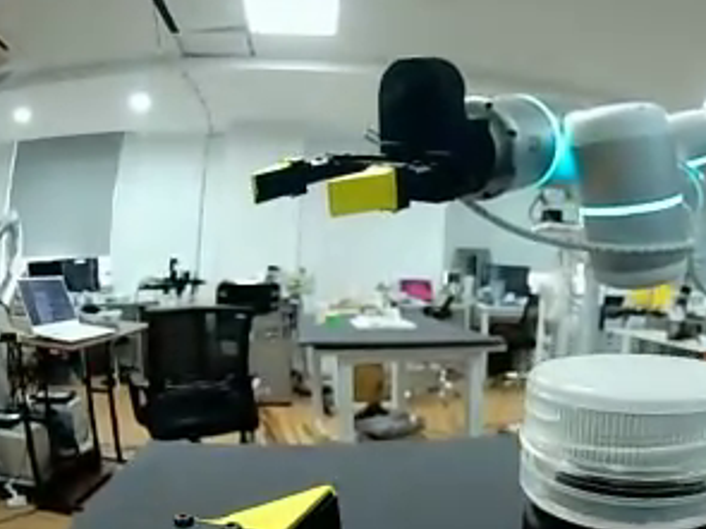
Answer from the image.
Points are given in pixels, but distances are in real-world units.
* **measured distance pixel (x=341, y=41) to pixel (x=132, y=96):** 150 cm
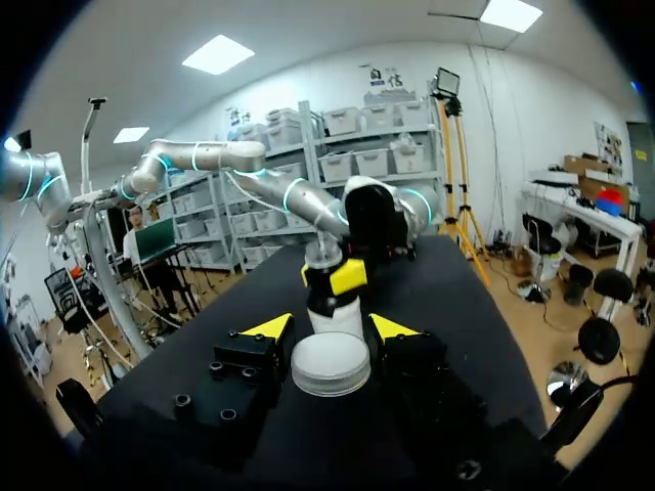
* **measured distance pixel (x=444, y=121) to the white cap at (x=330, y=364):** 180 cm
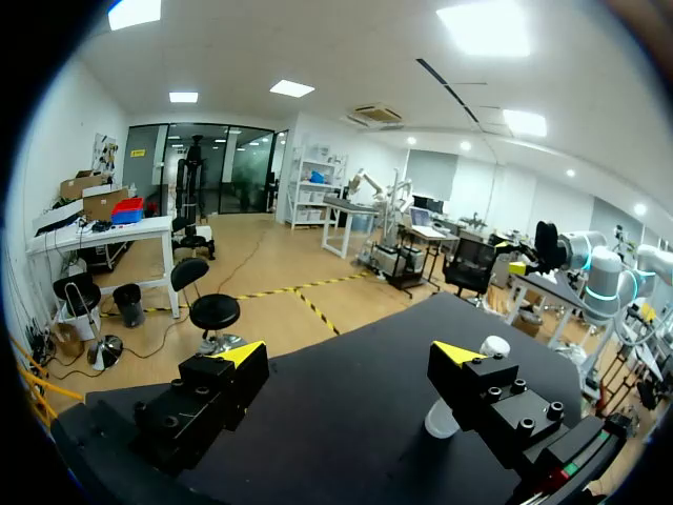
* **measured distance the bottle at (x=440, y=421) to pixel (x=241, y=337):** 143 cm
